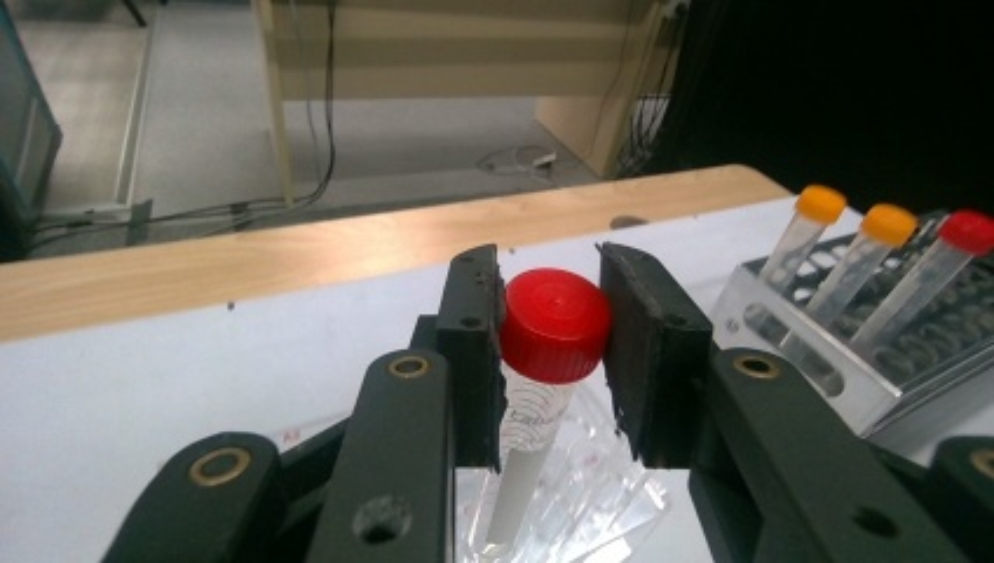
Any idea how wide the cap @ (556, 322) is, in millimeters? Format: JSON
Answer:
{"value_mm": 19}
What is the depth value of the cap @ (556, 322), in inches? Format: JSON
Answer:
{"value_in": 4}
